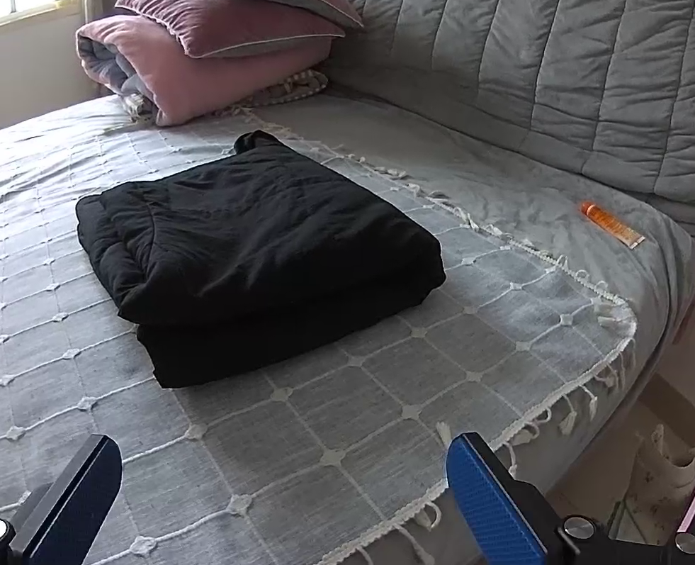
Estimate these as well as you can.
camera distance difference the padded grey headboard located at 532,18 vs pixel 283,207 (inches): 11
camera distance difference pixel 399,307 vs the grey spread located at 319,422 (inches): 4
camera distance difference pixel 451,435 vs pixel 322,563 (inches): 3
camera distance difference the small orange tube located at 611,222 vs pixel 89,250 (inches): 9
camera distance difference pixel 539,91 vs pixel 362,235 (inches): 14
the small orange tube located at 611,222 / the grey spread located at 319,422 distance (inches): 24
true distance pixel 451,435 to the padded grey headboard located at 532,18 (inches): 33
